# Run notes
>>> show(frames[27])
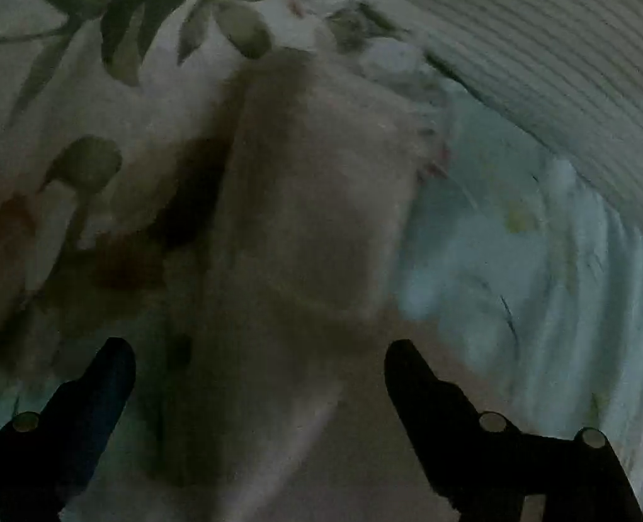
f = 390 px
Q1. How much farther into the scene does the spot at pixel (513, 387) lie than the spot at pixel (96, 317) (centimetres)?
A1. 4.3

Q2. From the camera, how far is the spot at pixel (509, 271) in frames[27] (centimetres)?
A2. 17.6

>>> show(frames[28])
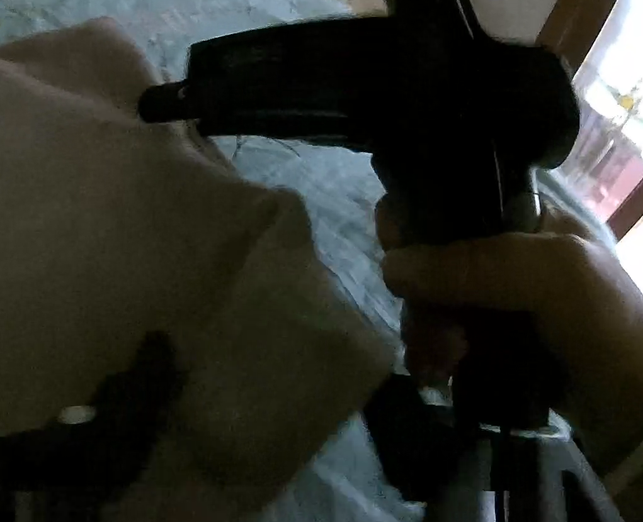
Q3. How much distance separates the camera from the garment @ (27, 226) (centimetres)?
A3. 13.0

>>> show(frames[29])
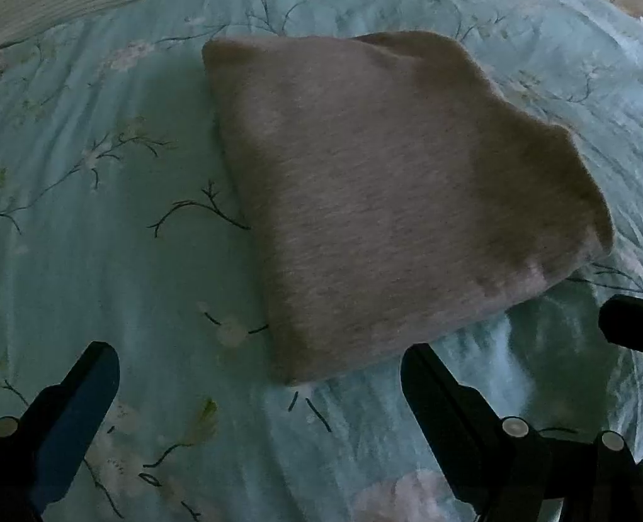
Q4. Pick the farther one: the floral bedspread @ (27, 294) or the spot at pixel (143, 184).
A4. spot at pixel (143, 184)

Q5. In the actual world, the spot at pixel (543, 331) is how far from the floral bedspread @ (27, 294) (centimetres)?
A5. 34.8

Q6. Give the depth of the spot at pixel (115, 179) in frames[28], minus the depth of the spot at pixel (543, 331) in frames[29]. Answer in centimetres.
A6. -4.9

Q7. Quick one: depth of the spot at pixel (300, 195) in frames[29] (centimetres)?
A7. 22.2

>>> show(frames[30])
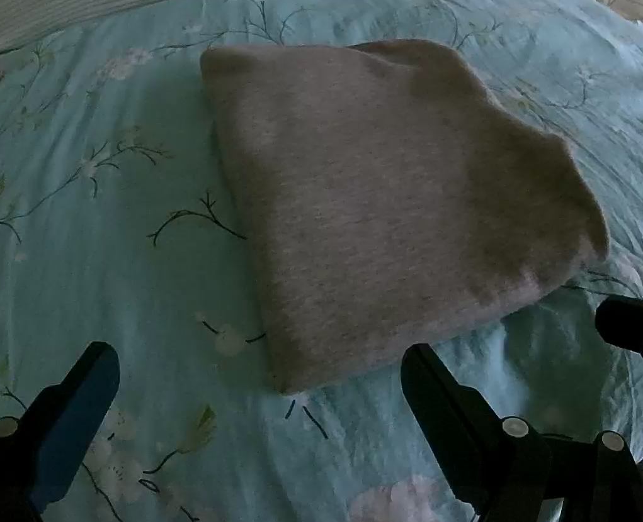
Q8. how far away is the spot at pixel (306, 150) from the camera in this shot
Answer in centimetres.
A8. 24.4

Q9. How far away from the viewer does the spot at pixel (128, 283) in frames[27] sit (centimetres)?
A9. 11.7

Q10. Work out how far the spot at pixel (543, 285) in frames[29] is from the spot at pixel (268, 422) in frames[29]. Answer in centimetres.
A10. 17.0

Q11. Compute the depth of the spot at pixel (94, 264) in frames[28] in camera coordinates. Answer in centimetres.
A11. 13.9

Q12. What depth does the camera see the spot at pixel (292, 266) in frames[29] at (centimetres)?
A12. 20.3

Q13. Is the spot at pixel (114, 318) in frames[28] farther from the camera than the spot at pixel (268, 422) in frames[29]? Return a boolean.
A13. False

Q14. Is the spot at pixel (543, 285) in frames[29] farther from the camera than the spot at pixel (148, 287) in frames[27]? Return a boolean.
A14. True

